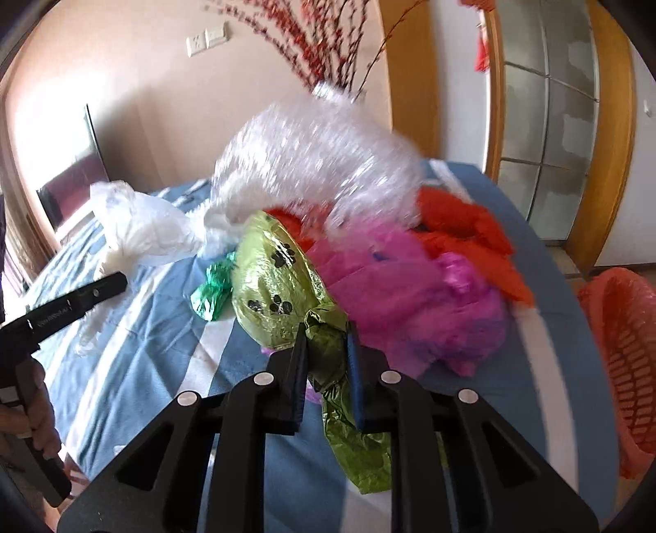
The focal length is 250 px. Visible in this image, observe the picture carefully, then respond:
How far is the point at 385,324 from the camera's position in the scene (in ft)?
0.473

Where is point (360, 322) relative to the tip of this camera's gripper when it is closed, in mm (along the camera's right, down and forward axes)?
(18, -4, 15)

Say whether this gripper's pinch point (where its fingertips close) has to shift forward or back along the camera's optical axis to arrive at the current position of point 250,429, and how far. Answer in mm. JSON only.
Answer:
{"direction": "back", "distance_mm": 76}

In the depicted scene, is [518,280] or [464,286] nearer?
[464,286]

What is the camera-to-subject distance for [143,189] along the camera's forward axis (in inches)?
39.37

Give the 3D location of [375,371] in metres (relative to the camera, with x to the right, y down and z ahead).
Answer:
(0.017, 0.036, 0.082)

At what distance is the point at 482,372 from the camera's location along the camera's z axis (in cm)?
14.1

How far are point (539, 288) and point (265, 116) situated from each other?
31.1 cm

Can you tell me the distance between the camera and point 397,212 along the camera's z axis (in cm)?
17.4

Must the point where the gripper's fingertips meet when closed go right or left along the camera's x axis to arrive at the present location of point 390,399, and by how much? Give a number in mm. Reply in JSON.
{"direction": "right", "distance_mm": 19}

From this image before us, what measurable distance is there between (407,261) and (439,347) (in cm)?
6.0

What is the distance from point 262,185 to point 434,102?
2.441ft

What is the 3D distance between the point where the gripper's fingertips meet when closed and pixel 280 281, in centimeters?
3.9

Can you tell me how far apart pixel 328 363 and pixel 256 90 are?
0.904 meters

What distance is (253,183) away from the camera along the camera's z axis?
0.198 m

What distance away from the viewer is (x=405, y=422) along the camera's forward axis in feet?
0.185

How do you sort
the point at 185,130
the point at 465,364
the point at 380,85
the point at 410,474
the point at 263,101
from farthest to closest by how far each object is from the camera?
1. the point at 185,130
2. the point at 263,101
3. the point at 380,85
4. the point at 465,364
5. the point at 410,474

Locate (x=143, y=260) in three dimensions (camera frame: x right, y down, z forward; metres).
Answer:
(-0.170, -0.006, 0.189)

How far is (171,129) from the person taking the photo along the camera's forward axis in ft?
2.593

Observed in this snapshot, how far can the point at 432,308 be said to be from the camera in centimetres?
14.2

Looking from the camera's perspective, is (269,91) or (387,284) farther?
(269,91)

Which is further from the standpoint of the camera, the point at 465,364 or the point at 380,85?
the point at 380,85

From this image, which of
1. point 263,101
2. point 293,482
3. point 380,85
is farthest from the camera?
point 263,101

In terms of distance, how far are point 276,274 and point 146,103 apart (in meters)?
1.165

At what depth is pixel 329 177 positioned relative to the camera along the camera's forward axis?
18.1 centimetres

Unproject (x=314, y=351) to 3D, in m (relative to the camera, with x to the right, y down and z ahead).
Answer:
(-0.006, 0.038, 0.109)

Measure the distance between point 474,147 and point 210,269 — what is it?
910mm
